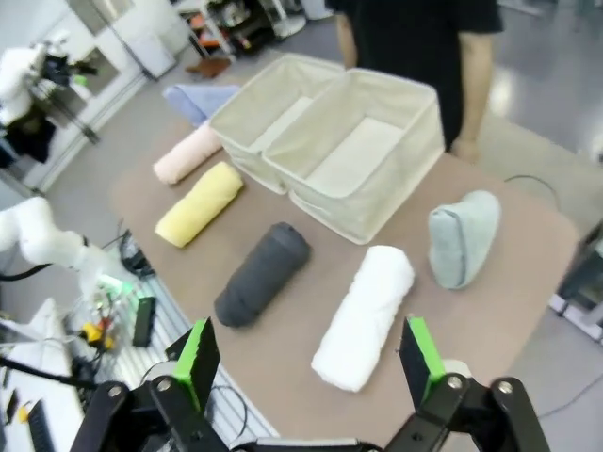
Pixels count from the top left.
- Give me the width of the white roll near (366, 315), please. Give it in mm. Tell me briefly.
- Edge to edge, the white roll near (366, 315) spans 82 millimeters.
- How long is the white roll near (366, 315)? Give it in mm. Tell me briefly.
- Measured end to end, the white roll near (366, 315) is approximately 219 millimeters.
